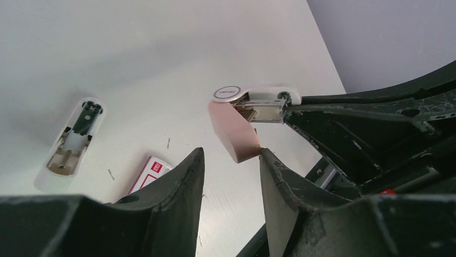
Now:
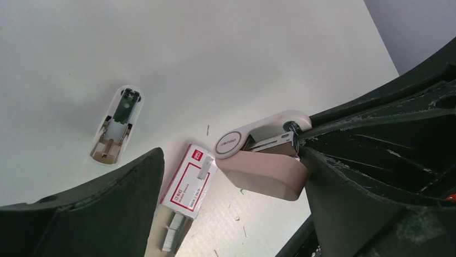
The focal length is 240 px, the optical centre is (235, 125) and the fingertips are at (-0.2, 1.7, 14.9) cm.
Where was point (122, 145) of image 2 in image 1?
[80, 156]
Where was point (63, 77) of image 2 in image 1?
[21, 86]
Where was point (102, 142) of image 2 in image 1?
[60, 153]
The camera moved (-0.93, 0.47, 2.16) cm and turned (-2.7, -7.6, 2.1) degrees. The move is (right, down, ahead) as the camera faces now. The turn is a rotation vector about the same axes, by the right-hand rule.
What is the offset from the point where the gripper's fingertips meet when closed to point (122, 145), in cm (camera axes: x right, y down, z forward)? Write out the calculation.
In image 1: (80, 156)
Lens distortion: small
With the camera's turn undone = (80, 156) rotated by (2.7, 7.6, -2.1) degrees = (123, 147)
Disparity in y = 147 - 145 = 2 px, too small to triangulate
Depth by eye ≈ 20.7 cm
Right of the camera = (x - centre x) × depth / focal length = (122 - 235) × 20.7 / 240 = -9.7 cm
Down from the camera = (y - centre y) × depth / focal length = (145 - 125) × 20.7 / 240 = 1.7 cm
From the fingertips = (right, down, depth) - fingertips = (-9.7, 1.7, 20.7) - (-0.2, 1.7, 14.9) = (-9.5, 0.0, 5.8) cm
If I closed now, would that point be between the fingertips? no
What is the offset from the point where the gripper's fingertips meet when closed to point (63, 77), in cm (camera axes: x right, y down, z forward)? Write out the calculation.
In image 1: (21, 86)
Lens distortion: small
With the camera's turn undone = (21, 86) rotated by (2.7, 7.6, -2.1) degrees = (70, 85)
Disparity in y = 85 - 77 = 8 px, too small to triangulate
Depth by eye ≈ 21.8 cm
Right of the camera ≈ -15.8 cm
Down from the camera ≈ -4.5 cm
From the fingertips = (right, down, depth) - fingertips = (-15.8, -4.5, 21.8) - (-0.2, 1.7, 14.9) = (-15.6, -6.2, 6.9) cm
If I closed now, would that point be between the fingertips? no
